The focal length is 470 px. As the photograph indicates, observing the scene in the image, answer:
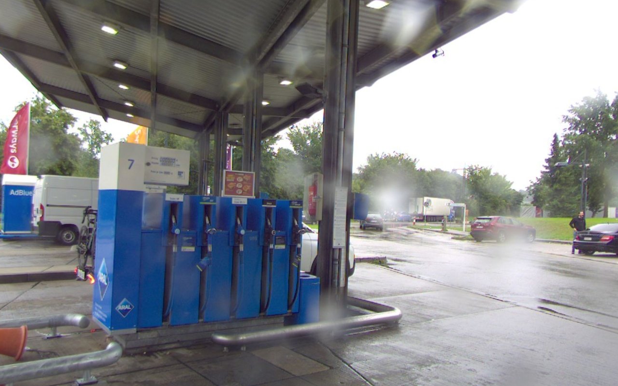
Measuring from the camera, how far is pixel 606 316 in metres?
7.29

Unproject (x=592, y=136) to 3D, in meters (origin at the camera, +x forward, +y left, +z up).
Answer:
(55.41, -30.37, 5.81)

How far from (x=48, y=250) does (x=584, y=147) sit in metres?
52.6

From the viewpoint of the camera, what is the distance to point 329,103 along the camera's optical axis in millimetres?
6569

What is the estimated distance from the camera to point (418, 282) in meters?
9.50

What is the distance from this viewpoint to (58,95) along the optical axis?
21.3 metres

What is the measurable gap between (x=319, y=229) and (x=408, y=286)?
3.39m

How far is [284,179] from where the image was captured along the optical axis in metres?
59.2

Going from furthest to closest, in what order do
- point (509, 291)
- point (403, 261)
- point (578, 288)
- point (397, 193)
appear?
1. point (397, 193)
2. point (403, 261)
3. point (578, 288)
4. point (509, 291)

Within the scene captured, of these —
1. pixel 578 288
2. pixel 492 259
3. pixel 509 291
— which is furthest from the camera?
pixel 492 259

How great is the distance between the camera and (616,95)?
46.4 meters

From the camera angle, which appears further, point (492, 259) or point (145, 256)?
point (492, 259)

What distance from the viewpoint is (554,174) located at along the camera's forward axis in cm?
4885

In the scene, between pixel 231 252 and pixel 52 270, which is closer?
pixel 231 252

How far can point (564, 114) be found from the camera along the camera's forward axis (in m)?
56.4

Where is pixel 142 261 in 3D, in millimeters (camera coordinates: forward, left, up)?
(4575, 1674, -657)

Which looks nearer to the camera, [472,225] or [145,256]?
[145,256]

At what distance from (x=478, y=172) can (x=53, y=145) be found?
65.2m

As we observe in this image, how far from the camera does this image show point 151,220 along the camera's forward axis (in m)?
4.83

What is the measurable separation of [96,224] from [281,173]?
184ft

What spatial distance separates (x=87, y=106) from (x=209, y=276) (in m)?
21.8

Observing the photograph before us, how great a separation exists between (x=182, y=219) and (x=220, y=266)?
2.24 ft

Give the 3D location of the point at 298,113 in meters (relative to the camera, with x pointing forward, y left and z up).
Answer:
(20.03, 0.51, 3.18)
